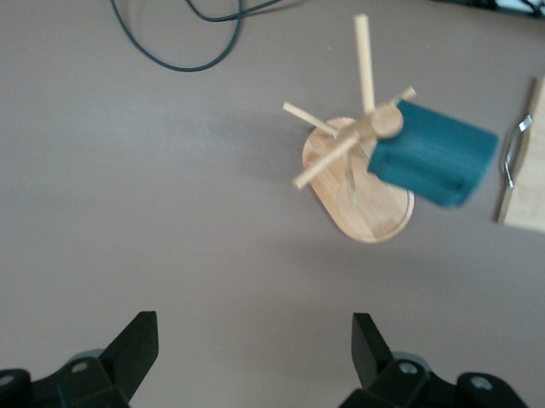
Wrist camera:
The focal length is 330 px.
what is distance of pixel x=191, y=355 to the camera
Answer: Approximately 592 mm.
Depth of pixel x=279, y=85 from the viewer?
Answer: Close to 533 mm.
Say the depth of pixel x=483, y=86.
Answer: Maybe 529 mm.
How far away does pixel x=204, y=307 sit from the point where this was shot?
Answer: 581 mm or so.
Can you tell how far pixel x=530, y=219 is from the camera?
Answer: 542 mm, roughly.
